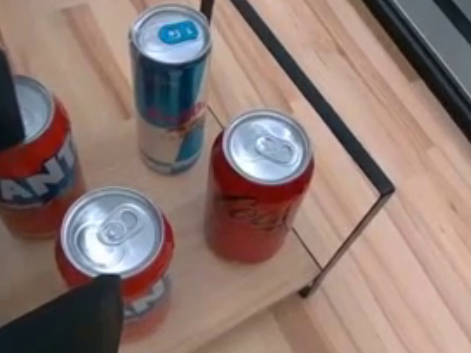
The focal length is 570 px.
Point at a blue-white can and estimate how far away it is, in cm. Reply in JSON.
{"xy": [172, 37], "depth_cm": 36.0}
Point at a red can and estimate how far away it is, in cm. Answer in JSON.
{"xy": [261, 160], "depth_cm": 33.9}
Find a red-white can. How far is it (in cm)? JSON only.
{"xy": [117, 233], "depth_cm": 30.4}
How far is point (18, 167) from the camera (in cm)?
32.8
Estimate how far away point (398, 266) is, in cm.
50.6
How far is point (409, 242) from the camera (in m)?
0.52
